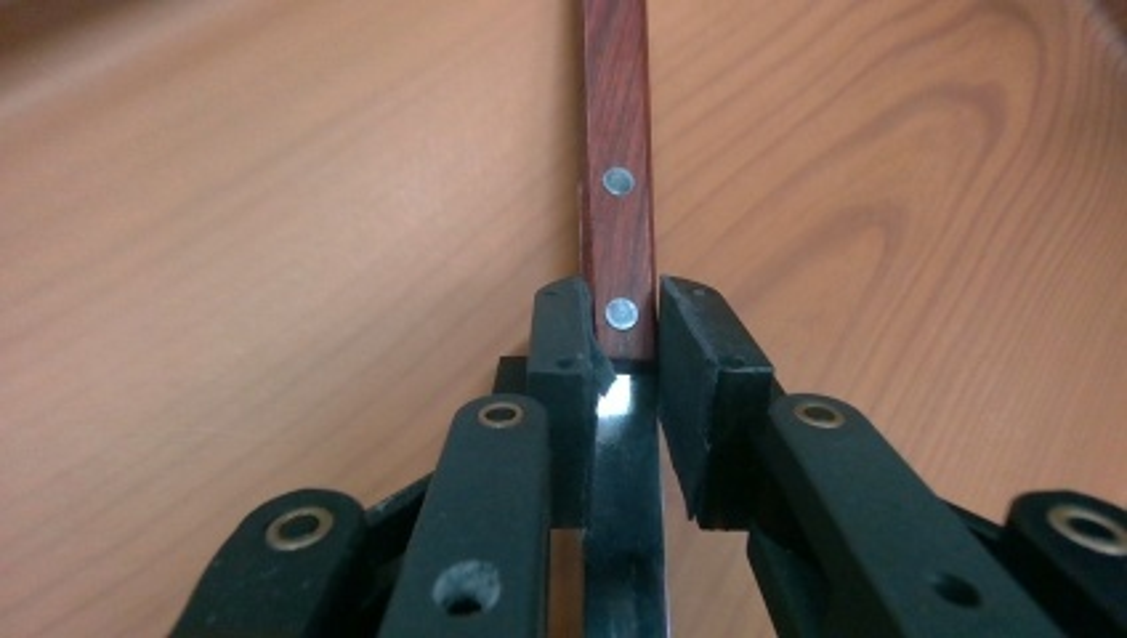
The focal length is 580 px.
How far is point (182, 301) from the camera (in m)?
0.097
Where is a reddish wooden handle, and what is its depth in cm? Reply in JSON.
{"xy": [615, 229], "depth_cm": 10.3}
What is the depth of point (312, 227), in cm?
10.7
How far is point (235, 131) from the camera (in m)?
0.106
